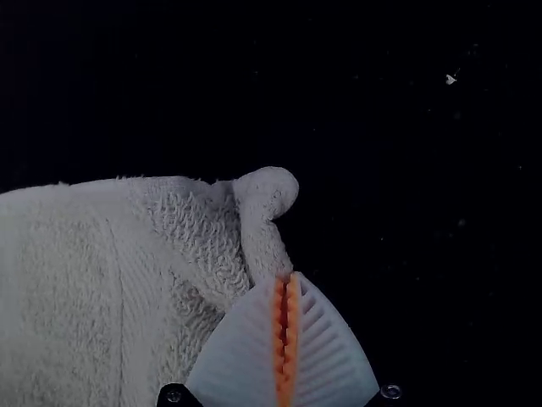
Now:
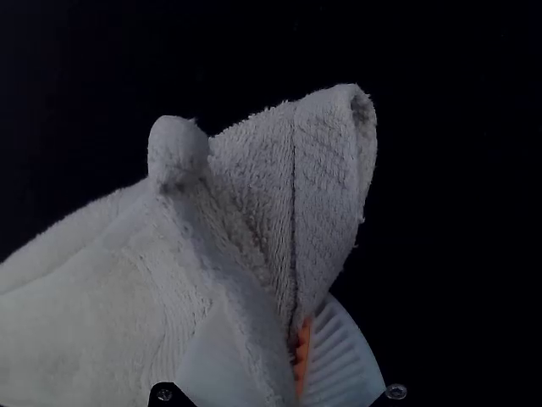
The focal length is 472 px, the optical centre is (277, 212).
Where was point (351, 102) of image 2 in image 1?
moved
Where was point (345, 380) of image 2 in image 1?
moved
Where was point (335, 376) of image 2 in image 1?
moved
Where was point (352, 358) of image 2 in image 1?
moved
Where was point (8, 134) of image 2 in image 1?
out of view
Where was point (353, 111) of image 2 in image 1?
moved
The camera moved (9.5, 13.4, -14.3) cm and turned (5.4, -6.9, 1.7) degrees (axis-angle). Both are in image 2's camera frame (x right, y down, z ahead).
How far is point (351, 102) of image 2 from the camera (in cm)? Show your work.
In image 1: it moved, so can't triangulate
Depth by eye ≈ 13.0 cm
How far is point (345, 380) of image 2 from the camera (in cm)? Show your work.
In image 1: it moved, so can't triangulate
Depth by eye ≈ 10.8 cm
